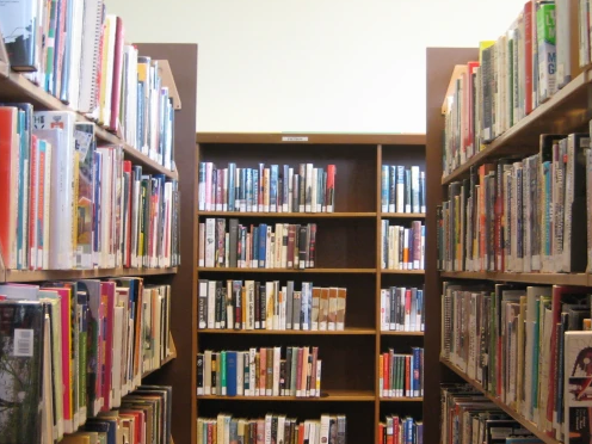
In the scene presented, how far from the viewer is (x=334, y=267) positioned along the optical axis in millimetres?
4591

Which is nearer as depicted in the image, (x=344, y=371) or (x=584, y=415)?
(x=584, y=415)

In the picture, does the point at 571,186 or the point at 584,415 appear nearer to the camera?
the point at 584,415

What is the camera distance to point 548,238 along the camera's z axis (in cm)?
179

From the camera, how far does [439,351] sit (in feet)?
11.2

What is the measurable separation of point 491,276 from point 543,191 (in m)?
0.62

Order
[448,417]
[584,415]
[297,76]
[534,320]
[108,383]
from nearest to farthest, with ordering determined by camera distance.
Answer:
[584,415] → [534,320] → [108,383] → [448,417] → [297,76]

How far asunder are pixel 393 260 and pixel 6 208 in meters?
3.01

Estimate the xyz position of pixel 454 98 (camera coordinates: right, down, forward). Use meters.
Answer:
(0.66, -0.52, 3.20)

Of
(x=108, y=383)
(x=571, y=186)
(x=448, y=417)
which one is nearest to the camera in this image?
(x=571, y=186)

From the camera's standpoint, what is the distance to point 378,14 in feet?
16.8

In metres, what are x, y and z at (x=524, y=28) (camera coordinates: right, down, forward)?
(0.61, -0.52, 2.04)

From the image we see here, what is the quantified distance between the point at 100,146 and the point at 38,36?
2.39ft

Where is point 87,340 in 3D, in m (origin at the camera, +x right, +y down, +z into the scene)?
(-0.53, 0.30, 1.97)

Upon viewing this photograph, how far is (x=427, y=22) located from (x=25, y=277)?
4035 mm

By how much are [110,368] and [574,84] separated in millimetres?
1462

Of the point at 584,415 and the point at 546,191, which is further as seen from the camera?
the point at 546,191

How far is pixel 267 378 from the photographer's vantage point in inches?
167

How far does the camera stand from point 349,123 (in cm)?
503

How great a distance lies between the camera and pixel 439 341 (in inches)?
134

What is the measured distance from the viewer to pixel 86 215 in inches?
79.4

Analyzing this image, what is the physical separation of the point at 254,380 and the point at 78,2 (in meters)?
2.68

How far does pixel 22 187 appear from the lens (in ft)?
5.30
